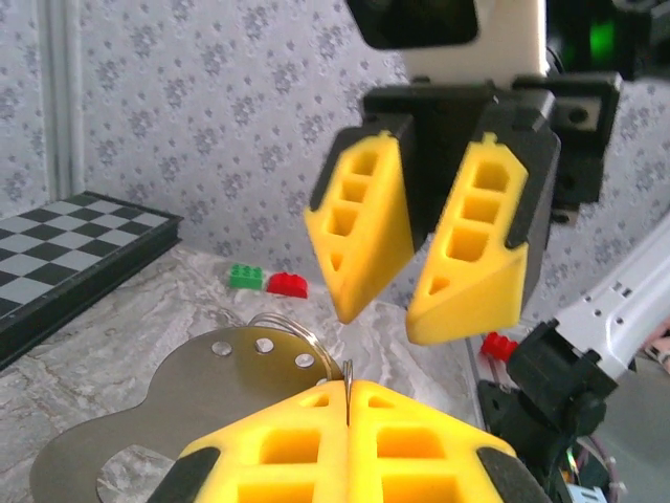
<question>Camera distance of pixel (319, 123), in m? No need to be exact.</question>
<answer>0.66 m.</answer>
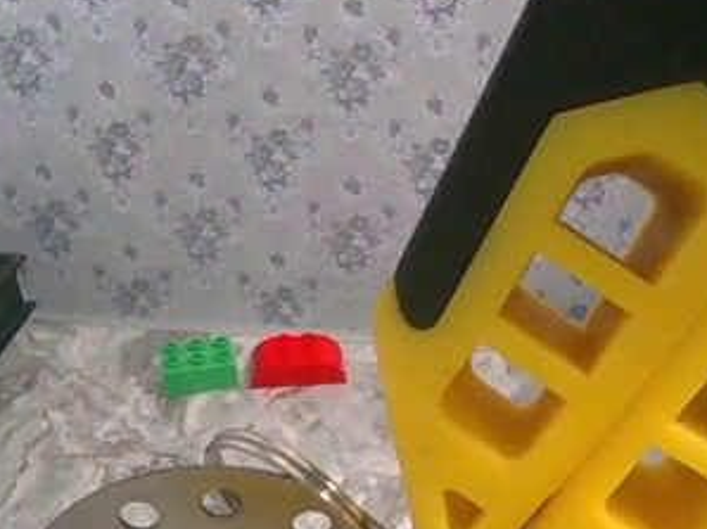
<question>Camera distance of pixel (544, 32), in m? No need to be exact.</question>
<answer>0.08 m.</answer>
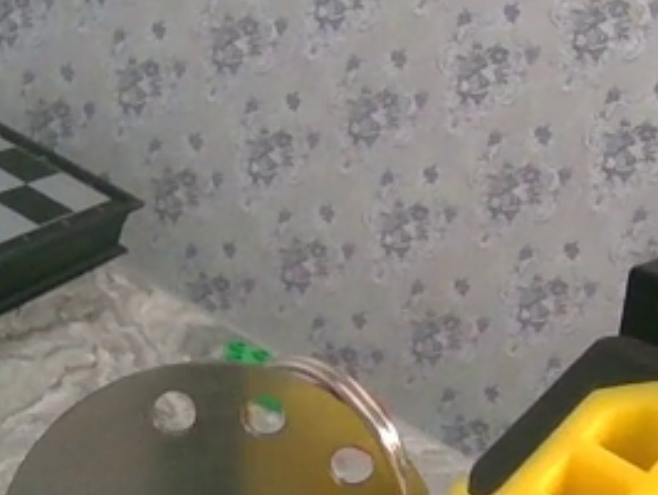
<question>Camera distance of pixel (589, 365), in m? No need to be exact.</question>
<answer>0.15 m.</answer>
